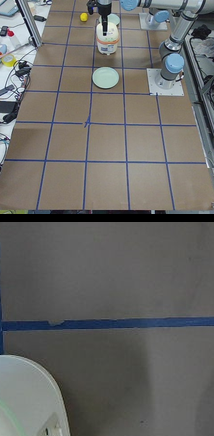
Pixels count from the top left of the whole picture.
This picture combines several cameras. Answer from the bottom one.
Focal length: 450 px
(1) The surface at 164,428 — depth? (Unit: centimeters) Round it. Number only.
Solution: 50
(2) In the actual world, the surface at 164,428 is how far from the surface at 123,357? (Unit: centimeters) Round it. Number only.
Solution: 9
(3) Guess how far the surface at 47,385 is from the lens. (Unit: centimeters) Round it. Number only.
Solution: 46
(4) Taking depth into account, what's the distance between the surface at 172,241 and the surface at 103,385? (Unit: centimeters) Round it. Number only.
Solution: 17
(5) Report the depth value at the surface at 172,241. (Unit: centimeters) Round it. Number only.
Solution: 46
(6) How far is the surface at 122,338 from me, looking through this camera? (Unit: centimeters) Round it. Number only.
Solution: 49
